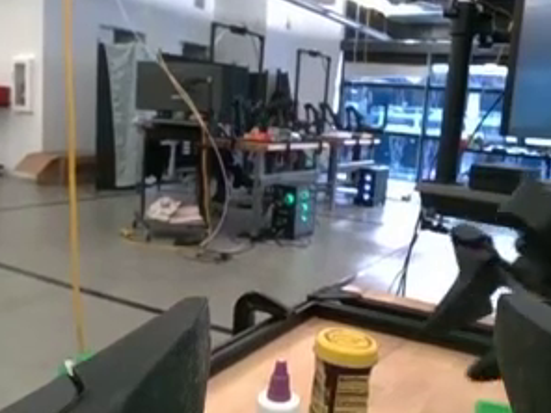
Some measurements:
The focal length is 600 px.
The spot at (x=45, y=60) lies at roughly twenty feet from the camera.
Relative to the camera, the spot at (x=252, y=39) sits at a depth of nineteen feet.
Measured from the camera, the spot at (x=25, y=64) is twenty feet away.
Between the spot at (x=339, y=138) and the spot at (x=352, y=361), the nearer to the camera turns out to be the spot at (x=352, y=361).
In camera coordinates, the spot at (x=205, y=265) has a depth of fourteen feet.
